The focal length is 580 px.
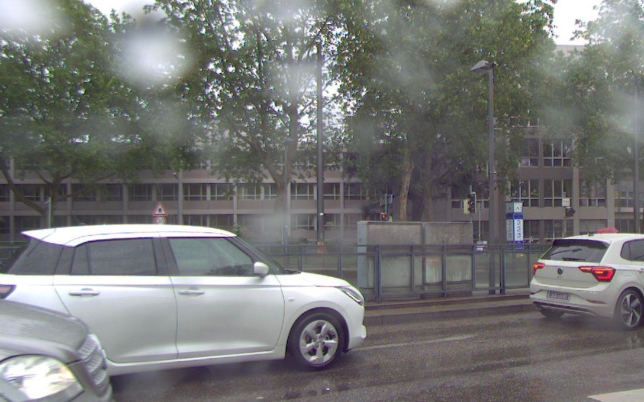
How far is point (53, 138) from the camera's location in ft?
151

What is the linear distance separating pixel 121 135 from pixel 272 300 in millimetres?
56262

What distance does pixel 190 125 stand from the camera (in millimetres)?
35554

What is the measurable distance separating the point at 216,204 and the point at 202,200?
1618 mm

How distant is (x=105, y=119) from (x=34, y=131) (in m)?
5.16

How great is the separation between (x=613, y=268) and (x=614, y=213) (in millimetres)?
56350

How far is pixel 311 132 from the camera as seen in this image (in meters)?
38.4

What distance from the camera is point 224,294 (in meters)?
5.74

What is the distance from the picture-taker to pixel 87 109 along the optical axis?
48.3 m

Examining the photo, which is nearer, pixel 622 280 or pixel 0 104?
pixel 622 280

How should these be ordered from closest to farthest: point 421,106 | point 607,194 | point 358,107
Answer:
point 421,106 < point 358,107 < point 607,194

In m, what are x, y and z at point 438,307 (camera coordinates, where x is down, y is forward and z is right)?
(1.75, 9.77, 1.99)

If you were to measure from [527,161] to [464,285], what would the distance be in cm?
5105

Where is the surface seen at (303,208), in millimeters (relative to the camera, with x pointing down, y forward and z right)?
(749, 61378, -1818)

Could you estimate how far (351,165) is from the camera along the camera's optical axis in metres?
55.8

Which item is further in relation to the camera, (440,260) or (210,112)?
(210,112)

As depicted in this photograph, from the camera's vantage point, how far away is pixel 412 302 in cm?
1009

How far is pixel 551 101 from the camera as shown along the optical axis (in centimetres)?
5003

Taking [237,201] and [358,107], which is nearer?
[358,107]

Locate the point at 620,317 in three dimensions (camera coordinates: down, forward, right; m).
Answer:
(1.68, 8.24, 4.46)

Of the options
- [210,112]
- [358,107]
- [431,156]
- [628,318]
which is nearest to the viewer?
[628,318]

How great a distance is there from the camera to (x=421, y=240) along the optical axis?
10409 millimetres

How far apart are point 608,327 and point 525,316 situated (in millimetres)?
1254
